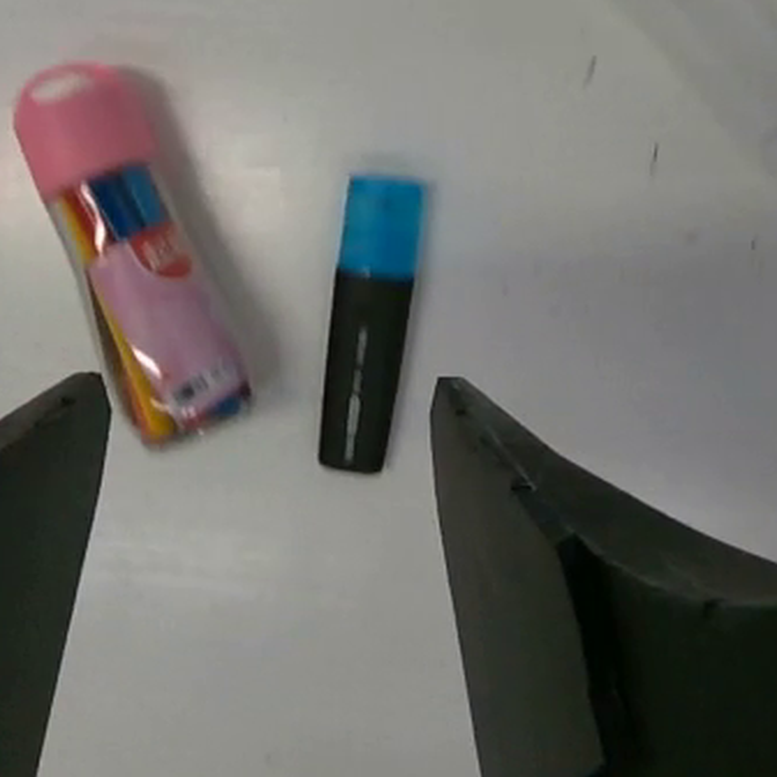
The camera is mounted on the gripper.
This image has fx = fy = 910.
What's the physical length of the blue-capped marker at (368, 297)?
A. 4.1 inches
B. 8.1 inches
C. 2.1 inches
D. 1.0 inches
A
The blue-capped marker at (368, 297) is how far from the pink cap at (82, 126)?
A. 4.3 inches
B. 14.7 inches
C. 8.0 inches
A
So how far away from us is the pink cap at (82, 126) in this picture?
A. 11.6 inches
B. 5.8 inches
A
